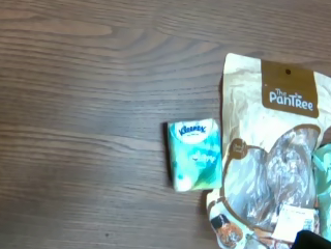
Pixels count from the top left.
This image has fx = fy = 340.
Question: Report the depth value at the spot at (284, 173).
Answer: It's 0.391m away.

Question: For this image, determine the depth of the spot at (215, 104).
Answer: The depth is 0.407m.

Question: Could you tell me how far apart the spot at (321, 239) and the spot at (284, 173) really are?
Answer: Looks like 0.317m.

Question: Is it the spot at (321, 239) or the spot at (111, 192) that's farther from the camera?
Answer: The spot at (111, 192) is further away.

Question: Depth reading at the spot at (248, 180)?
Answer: Estimated at 0.388m.

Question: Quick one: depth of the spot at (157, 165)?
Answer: 0.388m.

